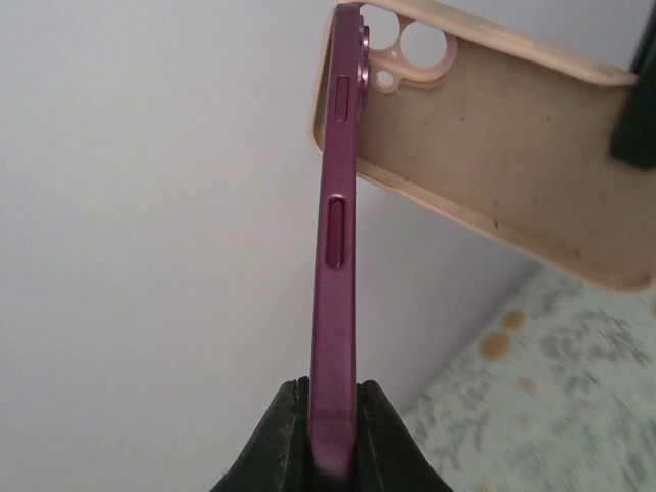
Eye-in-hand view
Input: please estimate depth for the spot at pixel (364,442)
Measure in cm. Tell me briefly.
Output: Measured from the camera, the spot at pixel (364,442) is 6.7 centimetres away.
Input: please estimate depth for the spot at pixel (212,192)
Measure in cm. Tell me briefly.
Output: Measured from the camera, the spot at pixel (212,192) is 41.8 centimetres away.
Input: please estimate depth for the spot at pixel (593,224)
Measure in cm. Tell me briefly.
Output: Measured from the camera, the spot at pixel (593,224) is 16.7 centimetres away.
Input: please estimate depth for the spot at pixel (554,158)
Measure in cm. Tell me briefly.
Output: Measured from the camera, the spot at pixel (554,158) is 15.7 centimetres away.
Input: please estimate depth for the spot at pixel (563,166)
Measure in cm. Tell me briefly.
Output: Measured from the camera, the spot at pixel (563,166) is 15.8 centimetres away.
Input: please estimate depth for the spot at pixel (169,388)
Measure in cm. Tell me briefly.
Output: Measured from the camera, the spot at pixel (169,388) is 45.1 centimetres away.
